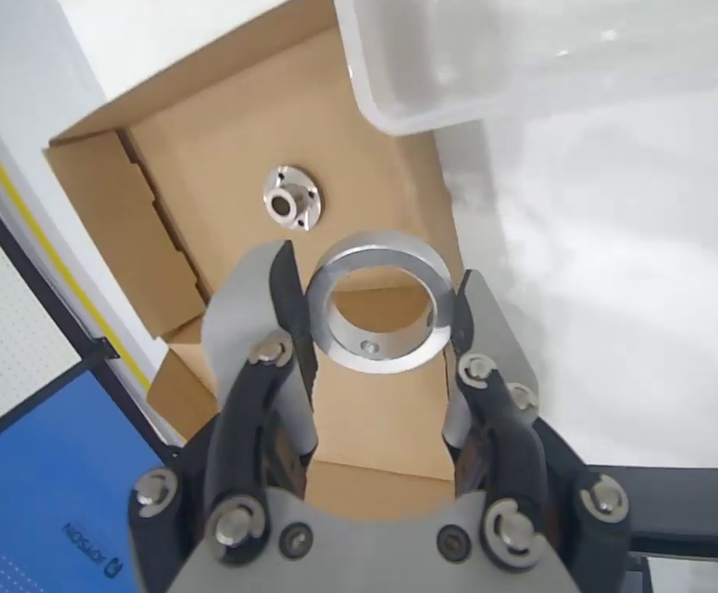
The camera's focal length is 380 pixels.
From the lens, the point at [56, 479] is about 161 cm away.
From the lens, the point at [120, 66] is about 31 cm away.
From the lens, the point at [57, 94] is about 113 cm away.
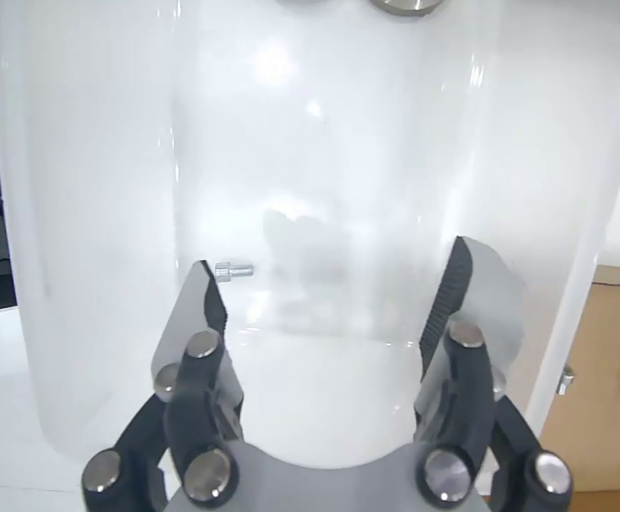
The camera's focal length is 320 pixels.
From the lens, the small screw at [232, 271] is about 21 cm away.
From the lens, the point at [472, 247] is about 10 cm away.
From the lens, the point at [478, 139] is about 18 cm away.
